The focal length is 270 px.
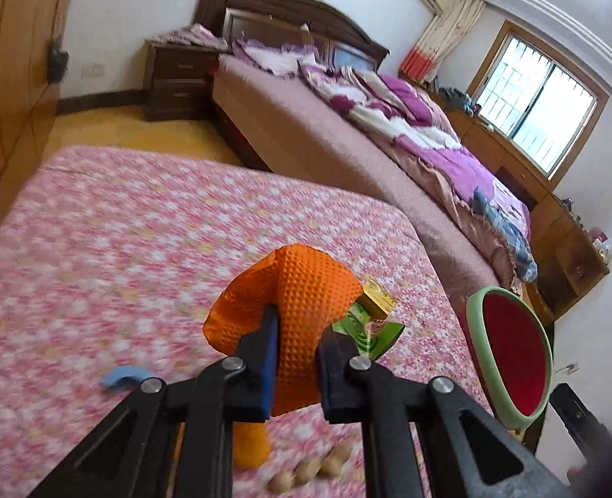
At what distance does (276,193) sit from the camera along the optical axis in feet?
1.125

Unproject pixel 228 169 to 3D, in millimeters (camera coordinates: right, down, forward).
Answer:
(-104, -106, 341)

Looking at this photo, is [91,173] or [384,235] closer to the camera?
[91,173]

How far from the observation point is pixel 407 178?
89.1cm

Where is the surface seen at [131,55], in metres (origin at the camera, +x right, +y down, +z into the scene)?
(-1.141, -1.263, 1.140)

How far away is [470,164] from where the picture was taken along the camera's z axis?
5.008 feet

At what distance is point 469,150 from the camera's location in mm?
2457

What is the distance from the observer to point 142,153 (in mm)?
298

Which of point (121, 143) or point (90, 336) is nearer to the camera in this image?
point (90, 336)

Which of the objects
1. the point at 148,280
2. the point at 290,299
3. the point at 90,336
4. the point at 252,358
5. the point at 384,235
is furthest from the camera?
the point at 384,235

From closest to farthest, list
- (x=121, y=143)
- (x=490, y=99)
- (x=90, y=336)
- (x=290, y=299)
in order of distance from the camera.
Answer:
(x=290, y=299)
(x=90, y=336)
(x=121, y=143)
(x=490, y=99)

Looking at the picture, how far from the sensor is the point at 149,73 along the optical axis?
119.9cm

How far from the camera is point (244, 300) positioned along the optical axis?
0.126 m

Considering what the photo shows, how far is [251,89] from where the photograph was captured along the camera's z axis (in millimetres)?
1138

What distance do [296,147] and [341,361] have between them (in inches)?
40.18

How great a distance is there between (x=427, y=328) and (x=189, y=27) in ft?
6.506

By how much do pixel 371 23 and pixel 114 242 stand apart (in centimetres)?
301.2

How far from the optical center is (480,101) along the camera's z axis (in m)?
2.587

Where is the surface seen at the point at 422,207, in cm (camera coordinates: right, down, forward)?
(36.3, -12.9, 77.9)

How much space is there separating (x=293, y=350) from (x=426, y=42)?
3.782 m

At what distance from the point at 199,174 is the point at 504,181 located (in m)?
3.071

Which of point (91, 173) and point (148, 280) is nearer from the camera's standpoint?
point (148, 280)

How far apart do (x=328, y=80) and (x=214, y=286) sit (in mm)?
1646
